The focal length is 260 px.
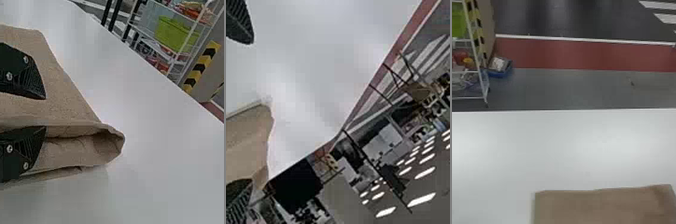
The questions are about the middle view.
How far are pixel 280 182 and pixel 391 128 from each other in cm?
508.6

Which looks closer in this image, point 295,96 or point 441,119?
point 295,96

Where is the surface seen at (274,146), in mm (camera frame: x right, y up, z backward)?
(-164, -90, -697)

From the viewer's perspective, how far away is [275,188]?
4.676m

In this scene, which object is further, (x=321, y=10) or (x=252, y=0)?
(x=321, y=10)

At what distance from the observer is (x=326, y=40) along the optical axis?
16.13 inches

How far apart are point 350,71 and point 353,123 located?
17.830 feet

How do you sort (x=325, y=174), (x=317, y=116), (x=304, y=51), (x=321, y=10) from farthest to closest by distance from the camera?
(x=325, y=174), (x=317, y=116), (x=304, y=51), (x=321, y=10)

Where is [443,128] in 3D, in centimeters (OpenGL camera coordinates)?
(373.1, -58.4, -907.0)

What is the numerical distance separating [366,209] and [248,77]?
6865mm

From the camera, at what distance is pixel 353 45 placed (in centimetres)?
48.3

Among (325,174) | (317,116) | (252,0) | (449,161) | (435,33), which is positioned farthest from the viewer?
(449,161)

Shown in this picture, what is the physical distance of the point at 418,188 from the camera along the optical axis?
7.500 metres

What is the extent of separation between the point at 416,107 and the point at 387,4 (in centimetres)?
896.3

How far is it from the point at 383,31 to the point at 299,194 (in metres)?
4.427

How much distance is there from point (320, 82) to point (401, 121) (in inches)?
351.59

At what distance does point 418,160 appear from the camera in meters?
9.334

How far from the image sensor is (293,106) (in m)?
0.551

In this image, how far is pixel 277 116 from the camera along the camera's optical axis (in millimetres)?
538

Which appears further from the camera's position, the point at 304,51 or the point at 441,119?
the point at 441,119

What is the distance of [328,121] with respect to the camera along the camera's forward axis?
0.850 metres

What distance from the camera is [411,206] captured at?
6.735m

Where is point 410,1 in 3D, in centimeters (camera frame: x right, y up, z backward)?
(13.6, 20.7, -48.3)
